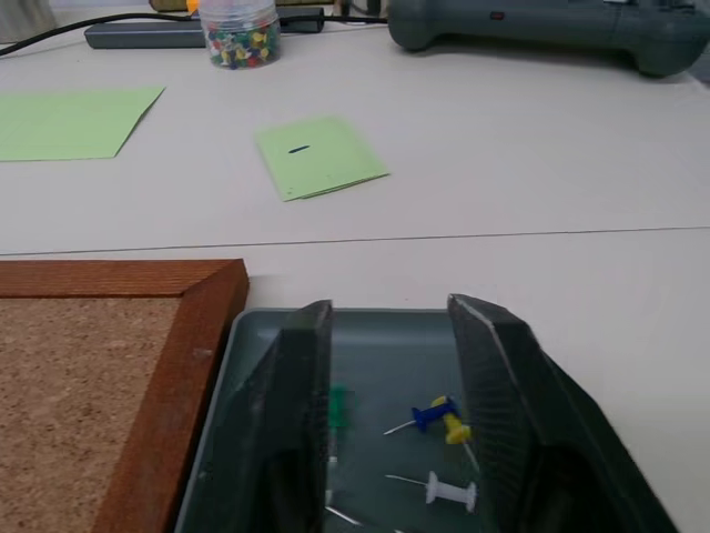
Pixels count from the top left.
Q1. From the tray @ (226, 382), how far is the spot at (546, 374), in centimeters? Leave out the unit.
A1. 10.5

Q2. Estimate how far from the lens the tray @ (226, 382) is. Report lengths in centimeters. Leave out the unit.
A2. 14.3

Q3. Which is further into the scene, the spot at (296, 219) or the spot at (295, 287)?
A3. spot at (296, 219)

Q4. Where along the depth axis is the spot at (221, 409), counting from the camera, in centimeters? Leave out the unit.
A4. 13.9

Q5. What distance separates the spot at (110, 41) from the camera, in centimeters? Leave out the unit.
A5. 39.9

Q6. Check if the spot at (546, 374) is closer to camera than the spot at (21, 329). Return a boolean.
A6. True

